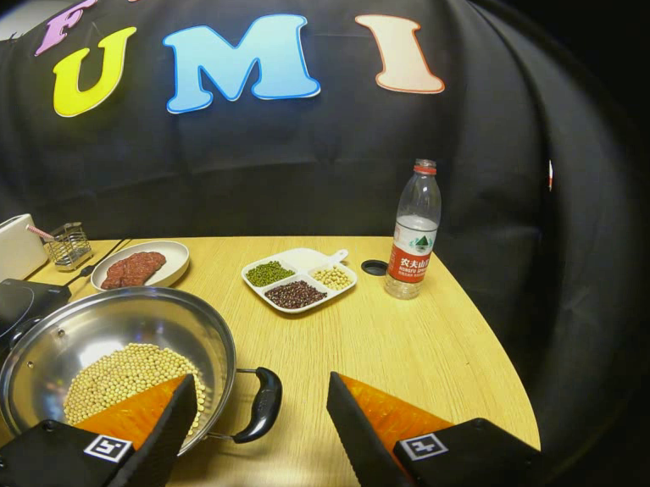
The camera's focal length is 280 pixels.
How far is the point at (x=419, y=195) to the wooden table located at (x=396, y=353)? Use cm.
22.8 cm.
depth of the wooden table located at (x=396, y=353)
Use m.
0.299 m.
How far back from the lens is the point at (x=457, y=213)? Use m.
0.625 m.
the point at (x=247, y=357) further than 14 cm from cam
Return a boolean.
True
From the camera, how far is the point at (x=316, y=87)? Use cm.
50.7 cm.
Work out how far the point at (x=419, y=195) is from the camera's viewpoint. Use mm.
347 mm.
